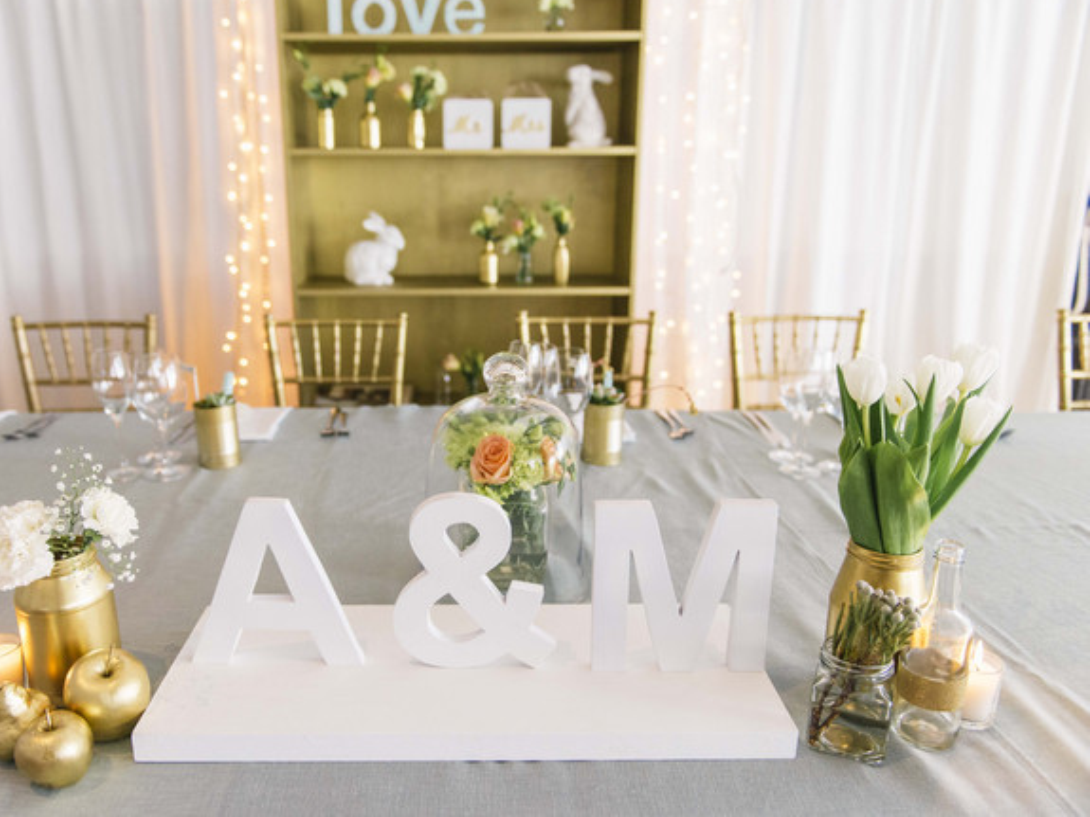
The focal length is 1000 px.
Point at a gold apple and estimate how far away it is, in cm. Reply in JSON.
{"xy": [109, 690], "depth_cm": 88.9}
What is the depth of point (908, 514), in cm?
92.5
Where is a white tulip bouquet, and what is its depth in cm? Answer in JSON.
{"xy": [912, 442], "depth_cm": 99.4}
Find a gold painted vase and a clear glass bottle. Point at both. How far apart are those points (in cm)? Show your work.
Gold painted vase: at (65, 618), depth: about 92.3 cm
Clear glass bottle: at (937, 662), depth: about 89.6 cm
Difference in the image plane: about 79.2 cm
Depth difference = 92.3 - 89.6 = 2.7 cm
Total distance = sqrt(difference in the image plane^2 + depth difference^2) = sqrt(79.2^2 + 2.7^2) = 79.2 cm
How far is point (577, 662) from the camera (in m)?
0.993
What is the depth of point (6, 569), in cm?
88.0
